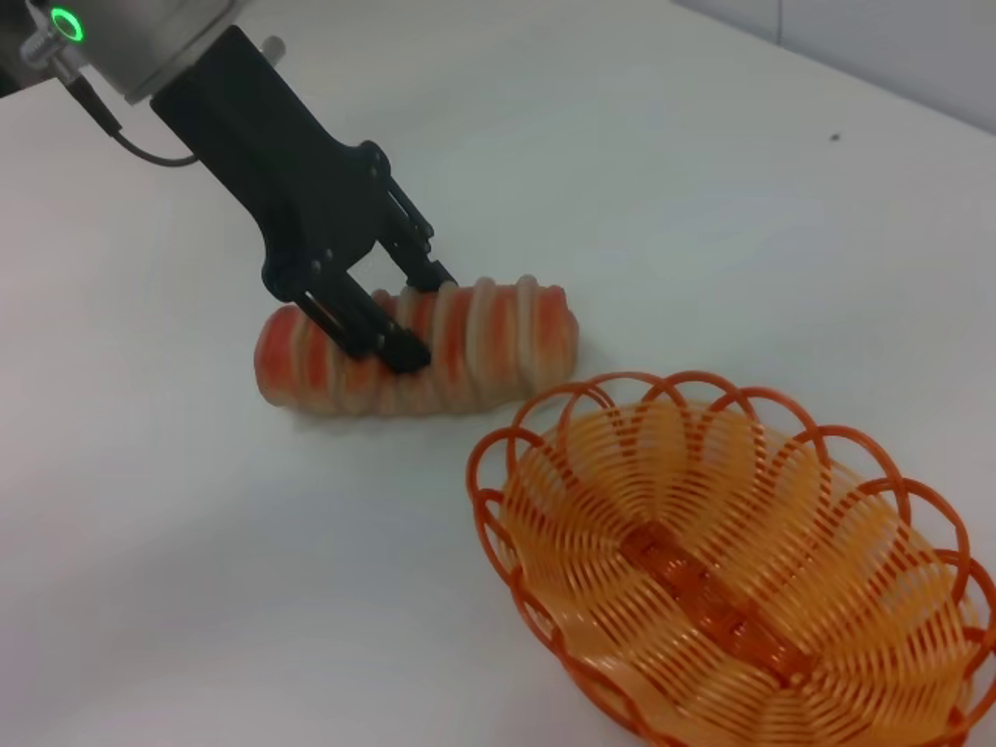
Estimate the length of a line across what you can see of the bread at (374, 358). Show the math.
Physical size ≈ 14.0 cm
Endpoints: (256, 373), (577, 334)
Size in pixels = sqrt((577 - 256)^2 + (373 - 334)^2) = 323 px
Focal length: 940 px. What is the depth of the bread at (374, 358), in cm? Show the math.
Depth = focal length * physical size / size in pixels = 940 * 14.0 / 323 = 40.7 cm
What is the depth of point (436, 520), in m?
0.371
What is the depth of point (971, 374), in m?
0.377
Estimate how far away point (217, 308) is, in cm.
50.6
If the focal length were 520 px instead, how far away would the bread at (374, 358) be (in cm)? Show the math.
Depth = focal length * physical size / size in pixels = 520 * 14.0 / 323 = 22.5 cm
